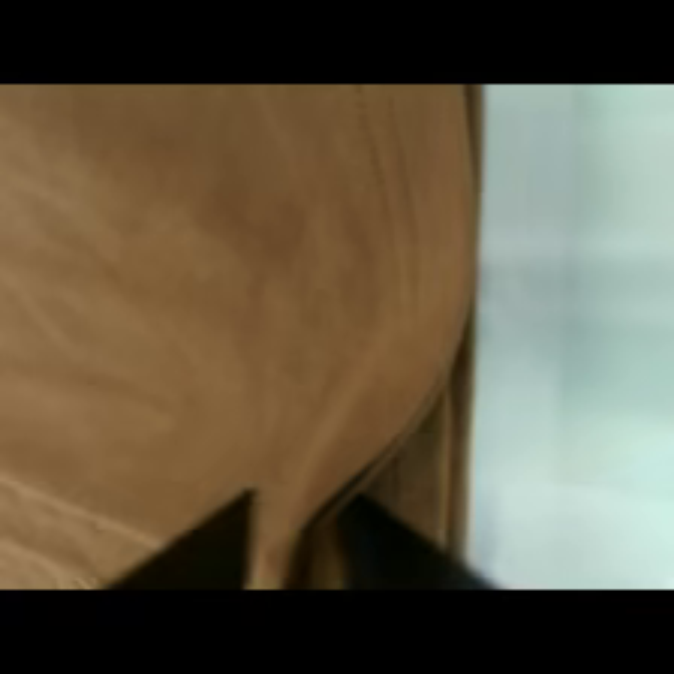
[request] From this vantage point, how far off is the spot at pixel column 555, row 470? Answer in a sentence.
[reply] In camera coordinates, the spot at pixel column 555, row 470 has a depth of 175mm.
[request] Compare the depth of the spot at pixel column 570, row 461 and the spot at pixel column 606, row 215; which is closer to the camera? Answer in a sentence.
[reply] Looking at the spot at pixel column 570, row 461 and the spot at pixel column 606, row 215, what sits nearer the lens is the spot at pixel column 606, row 215.
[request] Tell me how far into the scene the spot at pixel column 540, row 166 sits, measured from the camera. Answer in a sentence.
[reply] As far as I can tell, the spot at pixel column 540, row 166 is 146mm from the camera.
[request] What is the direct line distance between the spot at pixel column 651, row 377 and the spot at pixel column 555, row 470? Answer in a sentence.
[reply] The distance of the spot at pixel column 651, row 377 from the spot at pixel column 555, row 470 is about 36mm.
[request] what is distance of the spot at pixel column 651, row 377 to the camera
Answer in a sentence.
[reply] The camera is separated from the spot at pixel column 651, row 377 by 151mm.
